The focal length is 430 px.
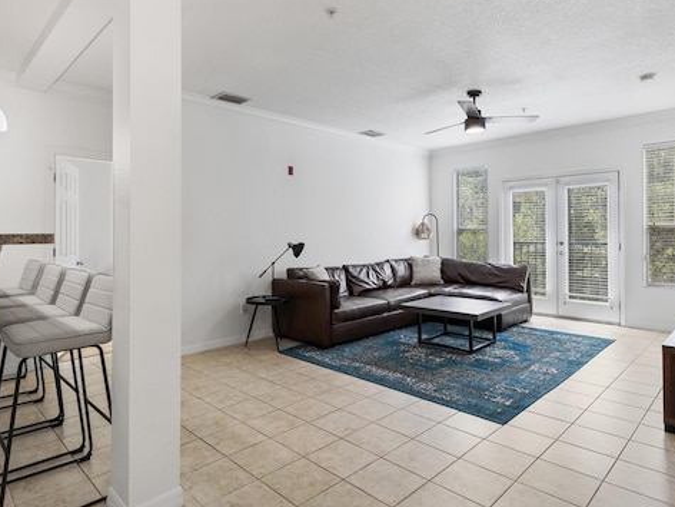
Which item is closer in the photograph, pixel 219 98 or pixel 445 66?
pixel 445 66

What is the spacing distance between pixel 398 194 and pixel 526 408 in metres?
4.65

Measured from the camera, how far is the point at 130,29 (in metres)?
1.81

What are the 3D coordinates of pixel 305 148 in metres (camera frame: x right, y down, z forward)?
(-0.45, -1.45, 5.80)

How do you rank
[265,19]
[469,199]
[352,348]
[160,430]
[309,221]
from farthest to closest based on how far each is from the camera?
[469,199] > [309,221] > [352,348] > [265,19] > [160,430]

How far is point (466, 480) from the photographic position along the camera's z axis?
7.46 ft

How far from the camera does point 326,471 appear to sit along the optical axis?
234cm

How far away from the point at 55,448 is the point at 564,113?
6.20m

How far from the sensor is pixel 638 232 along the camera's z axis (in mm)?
5646

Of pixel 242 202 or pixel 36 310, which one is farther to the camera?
pixel 242 202

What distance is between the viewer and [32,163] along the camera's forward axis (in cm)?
413

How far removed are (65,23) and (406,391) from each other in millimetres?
3684

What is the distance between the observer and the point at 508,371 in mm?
3896

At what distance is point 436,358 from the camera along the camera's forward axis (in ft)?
14.0

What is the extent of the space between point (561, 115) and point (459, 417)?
14.4 feet

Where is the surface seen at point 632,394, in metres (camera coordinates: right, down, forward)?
(2.32, 1.11, 3.45)

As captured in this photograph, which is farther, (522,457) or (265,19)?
(265,19)

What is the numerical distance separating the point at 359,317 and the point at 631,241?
12.5ft

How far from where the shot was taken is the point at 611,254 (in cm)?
587

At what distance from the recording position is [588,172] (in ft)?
19.7

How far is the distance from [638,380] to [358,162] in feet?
14.4

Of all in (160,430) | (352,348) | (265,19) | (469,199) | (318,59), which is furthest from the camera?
(469,199)

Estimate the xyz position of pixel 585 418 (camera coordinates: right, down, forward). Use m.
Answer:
(1.70, 1.13, 3.01)
